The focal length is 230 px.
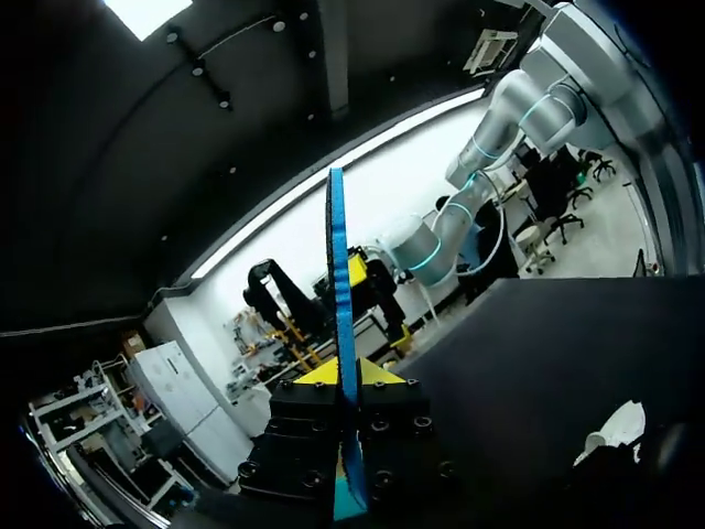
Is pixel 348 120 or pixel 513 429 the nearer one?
pixel 513 429

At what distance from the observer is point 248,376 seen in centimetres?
279.4

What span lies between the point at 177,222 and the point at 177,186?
0.72 m

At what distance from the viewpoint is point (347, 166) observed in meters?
3.32

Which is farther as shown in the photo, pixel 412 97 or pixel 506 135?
pixel 412 97

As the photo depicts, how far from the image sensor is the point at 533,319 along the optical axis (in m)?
0.52

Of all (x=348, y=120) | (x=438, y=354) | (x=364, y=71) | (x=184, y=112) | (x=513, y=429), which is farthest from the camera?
(x=348, y=120)

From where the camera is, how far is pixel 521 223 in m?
3.24

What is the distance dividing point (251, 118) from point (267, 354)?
3106 mm

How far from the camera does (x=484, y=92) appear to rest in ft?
10.28

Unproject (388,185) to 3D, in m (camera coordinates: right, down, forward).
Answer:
(0.565, -1.252, 3.265)

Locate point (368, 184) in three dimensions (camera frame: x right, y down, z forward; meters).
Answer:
(0.270, -1.264, 3.275)

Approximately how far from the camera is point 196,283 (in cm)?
325.2

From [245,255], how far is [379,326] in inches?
88.22

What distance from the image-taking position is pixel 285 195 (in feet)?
9.41

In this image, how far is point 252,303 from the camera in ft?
7.91

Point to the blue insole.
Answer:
[337, 276]

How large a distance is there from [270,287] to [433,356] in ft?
7.91
